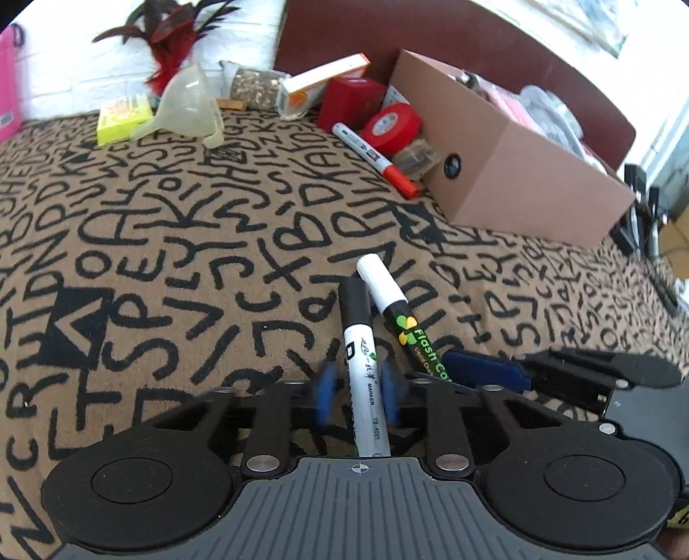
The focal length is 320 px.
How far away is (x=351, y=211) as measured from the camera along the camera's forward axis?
0.857 ft

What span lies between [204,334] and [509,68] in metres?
0.57

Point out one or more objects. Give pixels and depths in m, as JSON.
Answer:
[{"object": "black cap", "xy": [355, 303], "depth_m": 0.176}, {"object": "Flash Color marker", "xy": [405, 318], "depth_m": 0.182}]

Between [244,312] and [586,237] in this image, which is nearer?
[244,312]

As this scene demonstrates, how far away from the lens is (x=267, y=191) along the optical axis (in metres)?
0.24

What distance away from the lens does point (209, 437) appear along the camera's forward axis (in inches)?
2.65

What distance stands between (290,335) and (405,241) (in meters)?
0.12

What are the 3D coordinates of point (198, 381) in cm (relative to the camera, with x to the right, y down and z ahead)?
(-7.8, 4.3, 13.9)

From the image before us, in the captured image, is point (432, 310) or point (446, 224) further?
point (446, 224)

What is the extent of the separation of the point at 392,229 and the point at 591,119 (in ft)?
2.06

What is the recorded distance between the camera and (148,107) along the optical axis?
26.4 cm

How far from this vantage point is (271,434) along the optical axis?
0.07 meters

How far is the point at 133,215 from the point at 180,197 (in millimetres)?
41

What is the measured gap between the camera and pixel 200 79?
228 mm

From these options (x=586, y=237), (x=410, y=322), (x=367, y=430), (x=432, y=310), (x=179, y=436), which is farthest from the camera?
(x=586, y=237)

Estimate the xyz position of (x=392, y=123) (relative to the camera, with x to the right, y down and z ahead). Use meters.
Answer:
(0.038, -0.188, 0.321)

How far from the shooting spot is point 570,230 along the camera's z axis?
345mm

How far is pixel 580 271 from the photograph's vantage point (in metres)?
0.33
